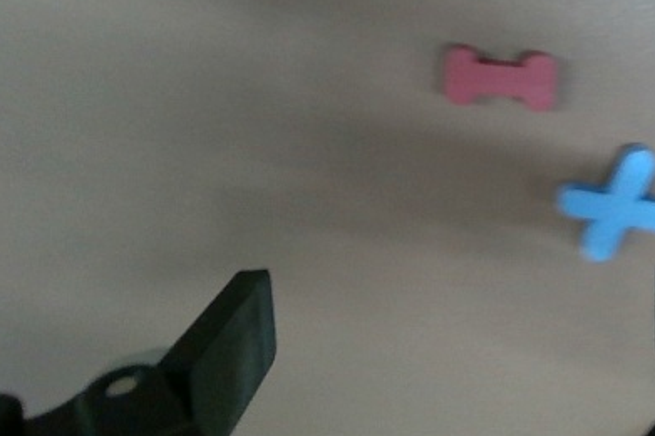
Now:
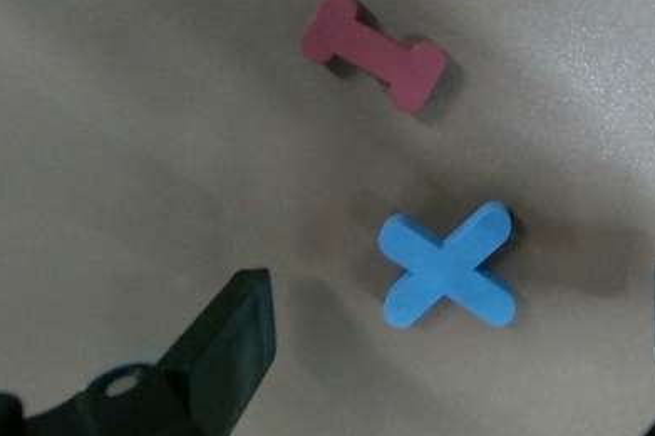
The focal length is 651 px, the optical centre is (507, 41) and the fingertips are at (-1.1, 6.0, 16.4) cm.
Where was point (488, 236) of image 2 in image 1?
[640, 172]
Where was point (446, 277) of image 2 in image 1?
[621, 212]
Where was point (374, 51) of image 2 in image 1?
[499, 79]
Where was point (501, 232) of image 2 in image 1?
[649, 165]
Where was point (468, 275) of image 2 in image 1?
[637, 205]
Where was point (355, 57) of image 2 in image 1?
[487, 89]
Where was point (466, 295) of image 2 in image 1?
[642, 219]
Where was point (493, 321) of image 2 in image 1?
out of view
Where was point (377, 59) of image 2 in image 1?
[504, 84]
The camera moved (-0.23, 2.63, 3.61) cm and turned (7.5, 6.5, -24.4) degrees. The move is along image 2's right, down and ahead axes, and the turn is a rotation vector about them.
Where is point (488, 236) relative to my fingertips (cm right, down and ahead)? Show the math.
In image 1: (640, 172)
Lens distortion: small
Without the rotation = (640, 172) rotated by (-7.5, -6.5, 24.4) degrees = (485, 289)
Disparity in y = 289 − 236 = 53 px
Pixels from centre = 289 − 41 = 248 px
Depth = (focal length × move down − pixels from centre × move ahead) ÷ disparity = (651 × 2.63 − 248 × 3.61) ÷ 53 = (1712.13 − 895.28) ÷ 53 = 816.85 ÷ 53 = 15.4 cm
Right of the camera = (x − centre x) × depth ÷ focal length = (488 − 507) × 15.4 ÷ 651 = -0.4 cm
Down from the camera = (y − centre y) × depth ÷ focal length = (236 − 41) × 15.4 ÷ 651 = 4.6 cm
Offset = (right, down, depth) − fingertips = (-0.4, 4.6, 15.4) − (-1.1, 6.0, 16.4) = (0.7, -1.4, -1.0) cm
Between the fingers? maybe
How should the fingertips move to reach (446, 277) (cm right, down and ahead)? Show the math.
In image 1: (621, 212)
Lens distortion: small
Without the rotation = (621, 212) rotated by (-7.5, -6.5, 24.4) degrees = (450, 321)
Disparity in y = 321 − 277 = 44 px
Pixels from centre = 321 − 41 = 280 px
Depth = (focal length × move down − pixels from centre × move ahead) ÷ disparity = (651 × 2.63 − 280 × 3.61) ÷ 44 = (1712.13 − 1010.8) ÷ 44 = 701.33 ÷ 44 = 15.9 cm
Right of the camera = (x − centre x) × depth ÷ focal length = (446 − 507) × 15.9 ÷ 651 = -1.5 cm
Down from the camera = (y − centre y) × depth ÷ focal length = (277 − 41) × 15.9 ÷ 651 = 5.8 cm
Offset = (right, down, depth) − fingertips = (-1.5, 5.8, 15.9) − (-1.1, 6.0, 16.4) = (-0.4, -0.2, -0.5) cm
Between the fingers? yes
